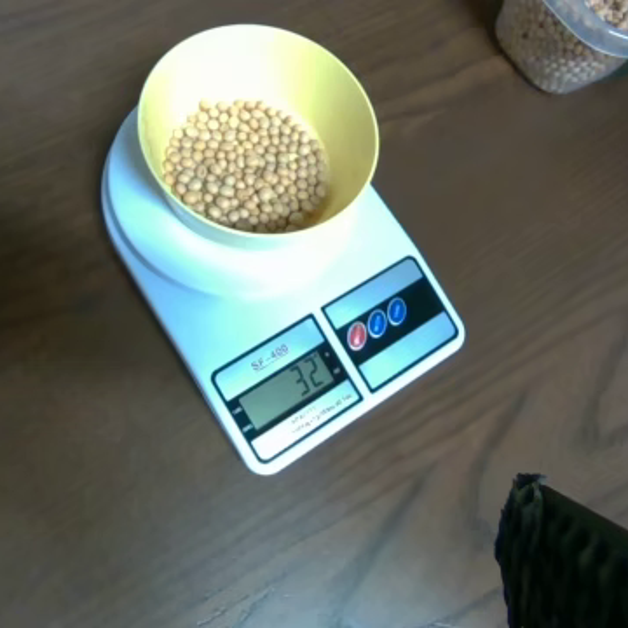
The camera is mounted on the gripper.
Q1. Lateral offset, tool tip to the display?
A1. 0.037 m right

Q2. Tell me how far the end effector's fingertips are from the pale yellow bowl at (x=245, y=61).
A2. 0.267 m

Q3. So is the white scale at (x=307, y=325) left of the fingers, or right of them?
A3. right

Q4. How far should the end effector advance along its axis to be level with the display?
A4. 0.191 m

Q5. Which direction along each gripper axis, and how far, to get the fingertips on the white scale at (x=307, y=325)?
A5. 0.039 m right, 0.071 m down and 0.208 m forward

